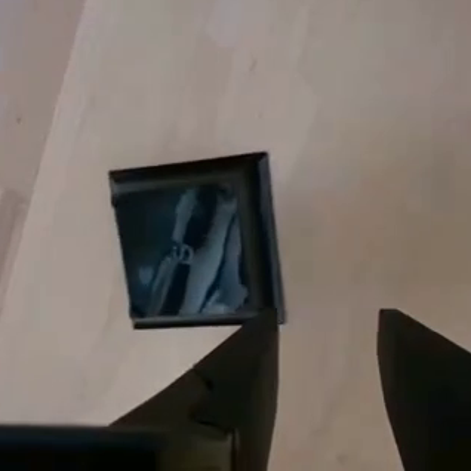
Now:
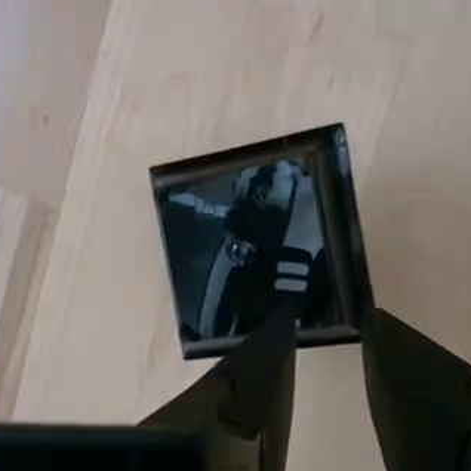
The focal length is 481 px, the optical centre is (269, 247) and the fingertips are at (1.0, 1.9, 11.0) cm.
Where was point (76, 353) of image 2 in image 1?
[43, 319]
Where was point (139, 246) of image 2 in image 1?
[99, 238]
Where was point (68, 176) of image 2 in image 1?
[38, 171]
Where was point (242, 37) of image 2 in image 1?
[190, 68]
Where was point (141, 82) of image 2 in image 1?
[104, 96]
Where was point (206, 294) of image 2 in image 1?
[154, 282]
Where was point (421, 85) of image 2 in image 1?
[329, 125]
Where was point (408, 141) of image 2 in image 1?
[315, 169]
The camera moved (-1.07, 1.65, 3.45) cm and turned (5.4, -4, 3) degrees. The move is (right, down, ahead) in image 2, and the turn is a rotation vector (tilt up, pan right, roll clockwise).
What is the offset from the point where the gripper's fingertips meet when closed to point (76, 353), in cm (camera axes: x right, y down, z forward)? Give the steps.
Same point in image 1: (43, 319)
Lens distortion: small
With the camera's turn undone = (43, 319) rotated by (-5.4, 4, -3) degrees = (84, 374)
Parallax in y = 374 - 353 = 21 px
Pixels from centre = 374 - 247 = 127 px
Depth = (focal length × move down - pixels from centre × move ahead) / parallax = (481 × 1.65 - 127 × 3.45) / 21 = (793.65 - 438.15) / 21 = 355.5 / 21 = 16.9 cm
Right of the camera = (x - centre x) × depth / focal length = (76 - 269) × 16.9 / 481 = -6.8 cm
Down from the camera = (y - centre y) × depth / focal length = (353 - 247) × 16.9 / 481 = 3.7 cm
From the fingertips = (right, down, depth) - fingertips = (-6.8, 3.7, 16.9) - (1.0, 1.9, 11.0) = (-7.8, 1.8, 5.9) cm
Would the fingertips close on that exact spot? no
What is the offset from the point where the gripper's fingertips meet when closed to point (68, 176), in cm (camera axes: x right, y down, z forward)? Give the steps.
Same point in image 1: (38, 171)
Lens distortion: small
With the camera's turn undone = (38, 171) rotated by (-5.4, 4, -3) degrees = (78, 229)
Parallax in y = 229 - 176 = 53 px
Pixels from centre = 229 - 247 = -18 px
Depth = (focal length × move down - pixels from centre × move ahead) / parallax = (481 × 1.65 - (-18) × 3.45) / 53 = (793.65 - (-62.1)) / 53 = 855.75 / 53 = 16.1 cm
Right of the camera = (x - centre x) × depth / focal length = (68 - 269) × 16.1 / 481 = -6.7 cm
Down from the camera = (y - centre y) × depth / focal length = (176 - 247) × 16.1 / 481 = -2.4 cm
From the fingertips = (right, down, depth) - fingertips = (-6.7, -2.4, 16.1) - (1.0, 1.9, 11.0) = (-7.7, -4.3, 5.1) cm
Would the fingertips close on that exact spot? no
